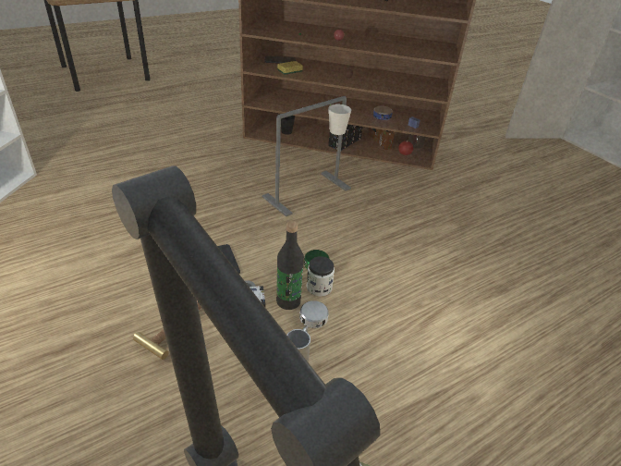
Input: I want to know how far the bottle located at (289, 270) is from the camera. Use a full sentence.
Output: The z-distance from the camera to the bottle located at (289, 270) is 136 cm.
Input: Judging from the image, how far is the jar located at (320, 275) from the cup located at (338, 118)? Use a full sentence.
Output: The jar located at (320, 275) and the cup located at (338, 118) are 62 cm apart.
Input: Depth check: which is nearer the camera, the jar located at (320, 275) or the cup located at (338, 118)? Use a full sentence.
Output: The nearer to the camera, of the jar located at (320, 275) and the cup located at (338, 118), is the jar.
